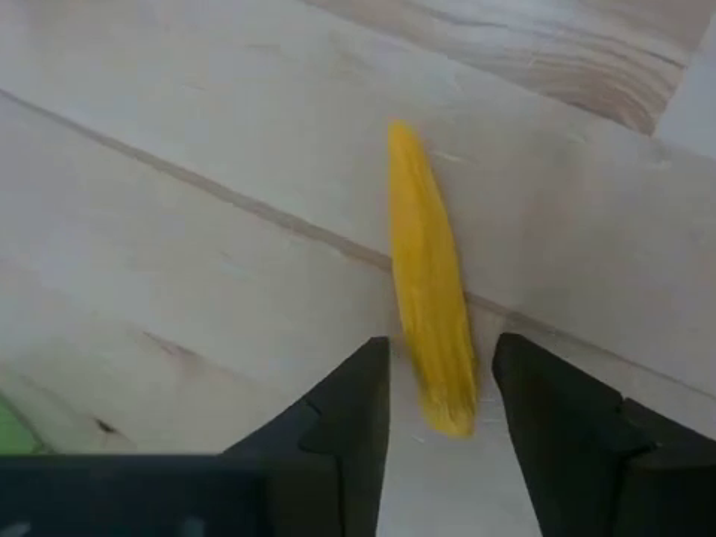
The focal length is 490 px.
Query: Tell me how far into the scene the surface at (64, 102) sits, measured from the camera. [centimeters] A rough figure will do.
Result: The surface at (64, 102) appears at a camera distance of 12 cm.
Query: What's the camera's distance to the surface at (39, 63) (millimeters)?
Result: From where the picture was taken, the surface at (39, 63) is about 123 mm away.
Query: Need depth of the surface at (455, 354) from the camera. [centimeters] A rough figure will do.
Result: The surface at (455, 354) lies at roughly 10 cm from the camera.
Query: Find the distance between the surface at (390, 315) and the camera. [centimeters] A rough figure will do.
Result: The surface at (390, 315) lies at roughly 11 cm from the camera.
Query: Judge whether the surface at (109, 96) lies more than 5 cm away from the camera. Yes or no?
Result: yes
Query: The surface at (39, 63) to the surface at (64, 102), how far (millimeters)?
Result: Straight-line distance, the surface at (39, 63) to the surface at (64, 102): 10 mm.
